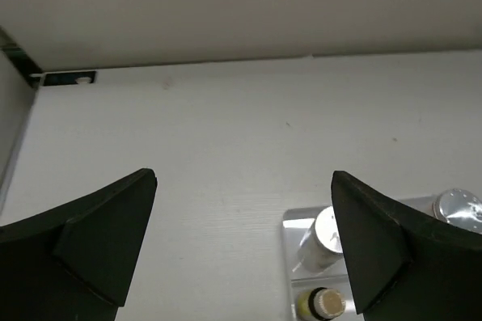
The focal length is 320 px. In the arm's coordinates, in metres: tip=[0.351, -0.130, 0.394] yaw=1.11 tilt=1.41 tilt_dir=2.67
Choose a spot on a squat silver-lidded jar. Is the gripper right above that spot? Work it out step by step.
Squat silver-lidded jar: at (320, 251)
Going straight down, the gripper lands at: (239, 278)
Gap right in the picture ≈ 0.098 m
Gap up in the picture ≈ 0.019 m
Picture right, in the arm's axes = (cos(yaw), sin(yaw)) = (cos(1.11), sin(1.11)) = (0.445, 0.896)
Picture up, in the arm's axes = (-sin(yaw), cos(yaw)) = (-0.896, 0.445)
Move = gap right · picture right + gap up · picture up = 0.098 · (0.445, 0.896) + 0.019 · (-0.896, 0.445) = (0.027, 0.096) m
Target = tip + move = (0.351, -0.130) + (0.027, 0.096) = (0.378, -0.034) m
Distance to move = √(0.027² + 0.096²) = 0.100 m
Lined up (within 0.02 m)? 0.100 ≥ 0.02, so no
